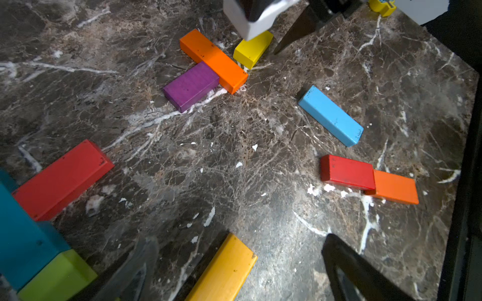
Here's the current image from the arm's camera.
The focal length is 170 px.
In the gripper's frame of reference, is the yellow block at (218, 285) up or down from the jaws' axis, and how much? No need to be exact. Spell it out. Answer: seven centimetres down
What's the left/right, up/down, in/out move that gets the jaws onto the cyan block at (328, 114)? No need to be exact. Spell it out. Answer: twelve centimetres to the right, two centimetres up, fifteen centimetres forward
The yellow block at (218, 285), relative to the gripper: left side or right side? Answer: left
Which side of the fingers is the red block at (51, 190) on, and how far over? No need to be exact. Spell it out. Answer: fifteen centimetres to the left
